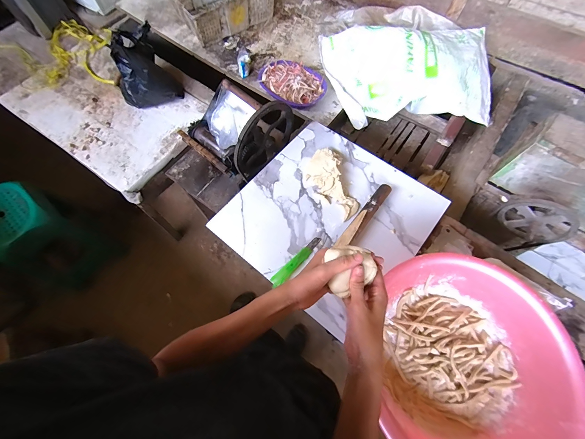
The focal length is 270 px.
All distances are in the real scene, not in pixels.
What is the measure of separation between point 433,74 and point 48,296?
219.8 centimetres

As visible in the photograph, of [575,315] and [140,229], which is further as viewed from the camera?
[140,229]

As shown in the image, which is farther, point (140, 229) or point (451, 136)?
point (140, 229)

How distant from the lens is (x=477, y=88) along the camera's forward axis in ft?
3.474

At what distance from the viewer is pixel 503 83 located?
1347 millimetres

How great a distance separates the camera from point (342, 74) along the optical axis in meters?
1.162

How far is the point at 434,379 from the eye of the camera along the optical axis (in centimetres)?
58.6

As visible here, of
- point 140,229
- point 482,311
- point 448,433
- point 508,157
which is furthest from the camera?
point 140,229

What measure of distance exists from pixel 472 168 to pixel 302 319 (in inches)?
40.72

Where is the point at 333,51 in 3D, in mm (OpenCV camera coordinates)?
(177, -725, 1158)

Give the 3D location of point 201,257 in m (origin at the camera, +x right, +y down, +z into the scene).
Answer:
(-0.529, 0.217, 1.555)

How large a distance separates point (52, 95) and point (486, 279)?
187.4cm

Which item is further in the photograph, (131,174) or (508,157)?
(131,174)

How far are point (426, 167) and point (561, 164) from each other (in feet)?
1.520

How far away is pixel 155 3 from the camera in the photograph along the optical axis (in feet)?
4.921

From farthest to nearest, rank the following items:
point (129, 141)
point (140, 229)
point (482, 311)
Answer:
point (140, 229)
point (129, 141)
point (482, 311)

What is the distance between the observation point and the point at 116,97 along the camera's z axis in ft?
4.312

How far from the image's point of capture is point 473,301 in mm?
642

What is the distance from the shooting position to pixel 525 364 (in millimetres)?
580

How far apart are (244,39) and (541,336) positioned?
5.401ft

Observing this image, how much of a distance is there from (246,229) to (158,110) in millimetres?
893

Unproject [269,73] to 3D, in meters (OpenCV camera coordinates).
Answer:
(-0.101, -0.650, 1.192)

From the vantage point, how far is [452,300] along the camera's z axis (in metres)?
0.660
